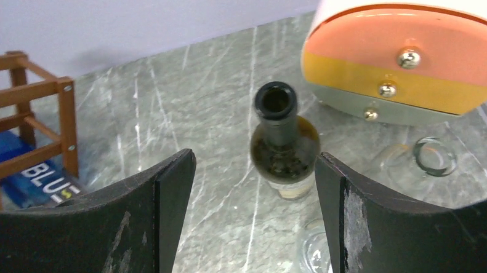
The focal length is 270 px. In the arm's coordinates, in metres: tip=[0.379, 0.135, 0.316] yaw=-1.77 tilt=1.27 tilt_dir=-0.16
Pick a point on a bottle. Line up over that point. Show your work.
Bottle: at (284, 146)
Going straight down, the gripper lands at: (289, 209)
Gap right in the picture: about 0.011 m
Gap up in the picture: about 0.032 m
Picture right, in the arm's axes = (cos(yaw), sin(yaw)) = (cos(-1.77), sin(-1.77)) = (-0.198, -0.980)
Picture up, in the arm's axes = (-sin(yaw), cos(yaw)) = (0.980, -0.198)
Move = gap right * picture right + gap up * picture up = 0.011 * (-0.198, -0.980) + 0.032 * (0.980, -0.198) = (0.029, -0.017) m
Target = tip + move = (0.379, 0.135) + (0.029, -0.017) = (0.408, 0.118) m
Distance to move = sqrt(0.029^2 + (-0.017)^2) = 0.034 m
Lined up before moving (within 0.02 m)? 0.034 >= 0.02, so no
